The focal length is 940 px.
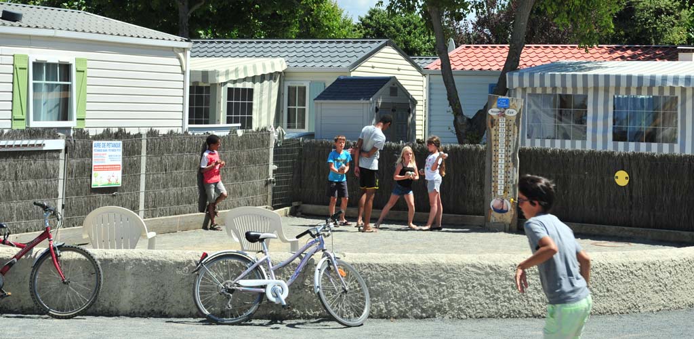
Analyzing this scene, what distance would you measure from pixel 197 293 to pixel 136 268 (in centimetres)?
66

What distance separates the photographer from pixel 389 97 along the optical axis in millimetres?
24203

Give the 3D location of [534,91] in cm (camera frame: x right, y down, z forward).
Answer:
(411, -170, 2052)

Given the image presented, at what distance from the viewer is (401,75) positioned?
29297mm

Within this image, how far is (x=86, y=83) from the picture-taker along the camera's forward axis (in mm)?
17250

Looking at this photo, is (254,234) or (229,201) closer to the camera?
(254,234)

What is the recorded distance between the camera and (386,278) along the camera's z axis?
848 centimetres

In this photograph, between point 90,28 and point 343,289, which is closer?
point 343,289

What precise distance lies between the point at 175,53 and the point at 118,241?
1000 cm

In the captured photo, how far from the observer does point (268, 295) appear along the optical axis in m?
8.17

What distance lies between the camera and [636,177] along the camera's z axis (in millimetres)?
15023

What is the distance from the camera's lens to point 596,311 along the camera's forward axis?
29.2ft

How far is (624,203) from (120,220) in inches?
346

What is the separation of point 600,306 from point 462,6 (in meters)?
15.2

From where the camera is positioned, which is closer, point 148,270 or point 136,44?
point 148,270

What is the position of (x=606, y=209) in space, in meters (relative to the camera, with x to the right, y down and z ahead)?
(4.25, 0.66, 15.37)

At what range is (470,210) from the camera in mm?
16609

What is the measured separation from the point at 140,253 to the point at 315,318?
1694 millimetres

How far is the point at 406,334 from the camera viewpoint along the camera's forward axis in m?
7.91

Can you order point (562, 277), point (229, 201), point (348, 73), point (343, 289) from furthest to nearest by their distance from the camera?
1. point (348, 73)
2. point (229, 201)
3. point (343, 289)
4. point (562, 277)

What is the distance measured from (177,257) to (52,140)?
513 cm

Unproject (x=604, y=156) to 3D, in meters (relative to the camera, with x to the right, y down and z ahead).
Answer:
(4.21, -0.21, 15.32)

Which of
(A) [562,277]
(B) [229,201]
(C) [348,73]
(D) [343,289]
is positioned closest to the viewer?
(A) [562,277]
